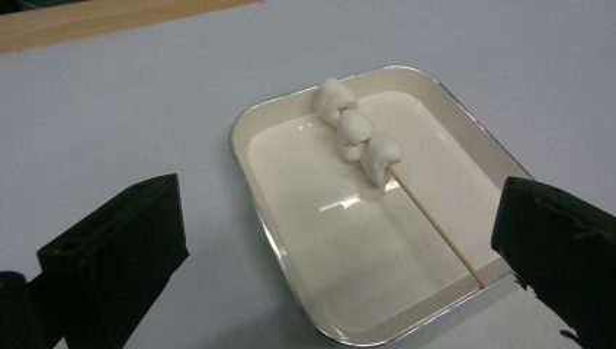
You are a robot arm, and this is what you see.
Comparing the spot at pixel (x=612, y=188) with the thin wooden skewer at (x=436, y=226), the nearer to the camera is the thin wooden skewer at (x=436, y=226).
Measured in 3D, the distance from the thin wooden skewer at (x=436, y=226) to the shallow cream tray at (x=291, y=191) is 8.4 centimetres.
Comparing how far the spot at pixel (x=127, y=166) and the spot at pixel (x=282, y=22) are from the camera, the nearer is the spot at pixel (x=127, y=166).
